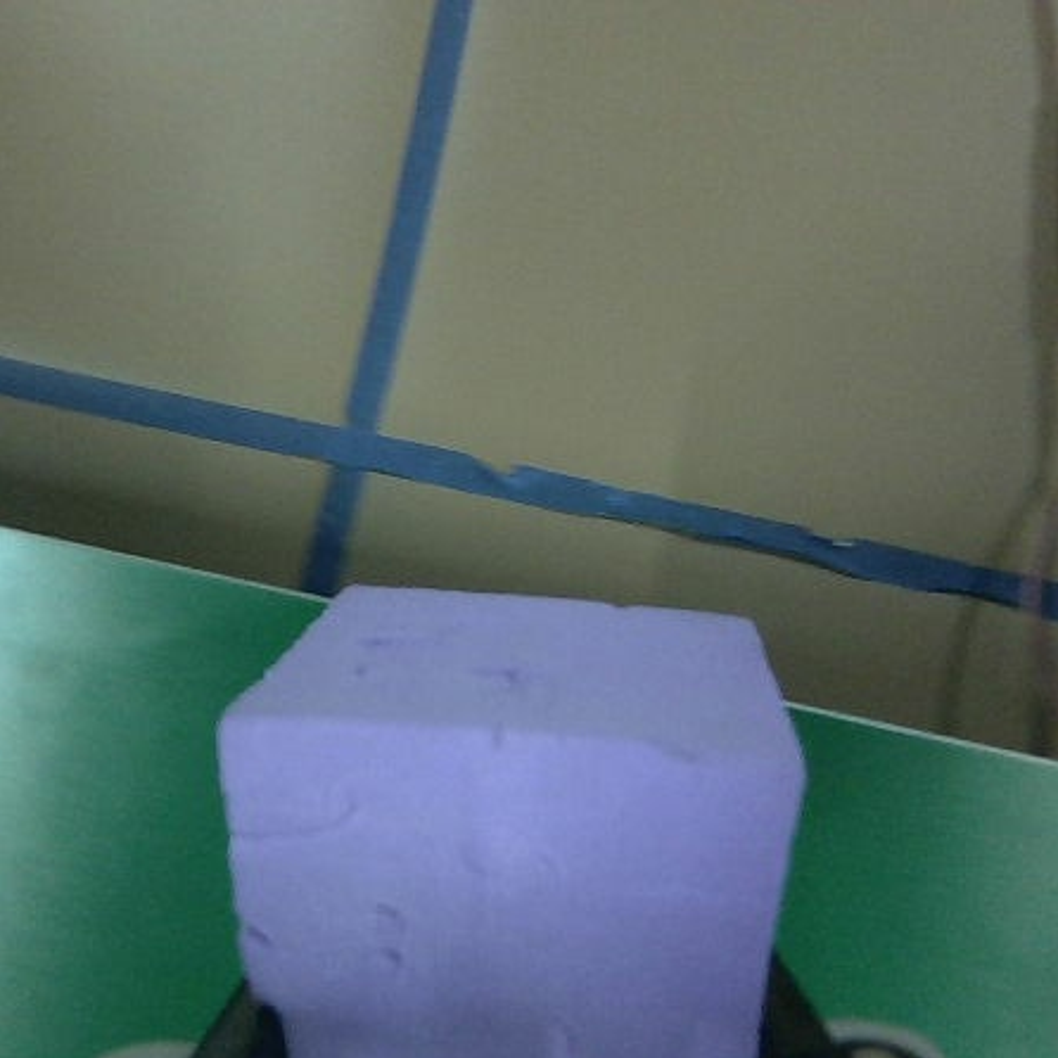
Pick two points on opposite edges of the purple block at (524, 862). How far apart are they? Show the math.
True size: about 5.7 cm
Opposite edges: (231, 862), (788, 862)
Size in the image = 788 - 231 = 557 px
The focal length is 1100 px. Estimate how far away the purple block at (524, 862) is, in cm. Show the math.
Distance = focal length * true size / size in the image = 1100 * 5.7 / 557 = 11.3 cm
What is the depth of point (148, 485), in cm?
29.1
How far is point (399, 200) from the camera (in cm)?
29.3
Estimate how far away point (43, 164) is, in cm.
29.2
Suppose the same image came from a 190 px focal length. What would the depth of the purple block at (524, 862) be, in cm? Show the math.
Distance = focal length * true size / size in the image = 190 * 5.7 / 557 = 1.9 cm
